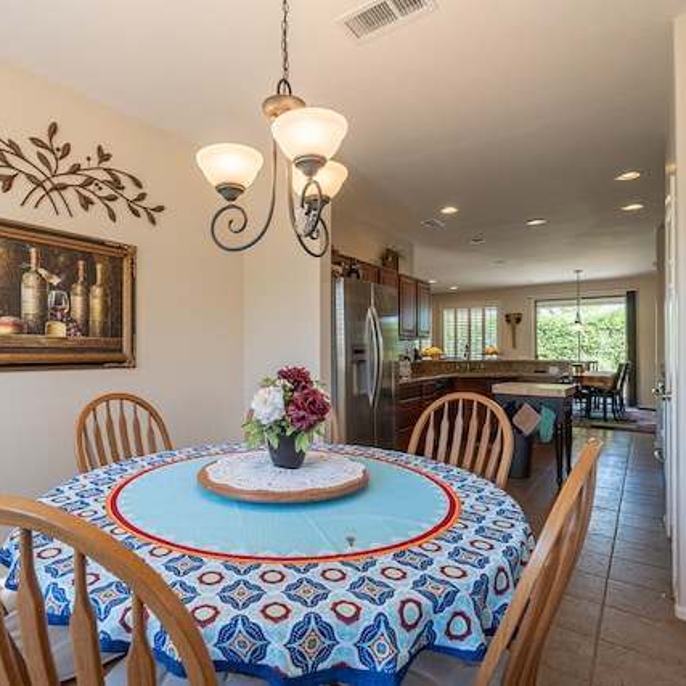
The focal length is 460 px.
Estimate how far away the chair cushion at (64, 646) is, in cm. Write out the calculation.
Edge pixels: (11, 612), (114, 663)
True span ~ 27.6 cm
Span in pixels = sqrt((114 - 11)**2 + (663 - 612)**2) = 115 px
Distance = focal length * true span / span in pixels = 460 * 27.6 / 115 = 110.4 cm
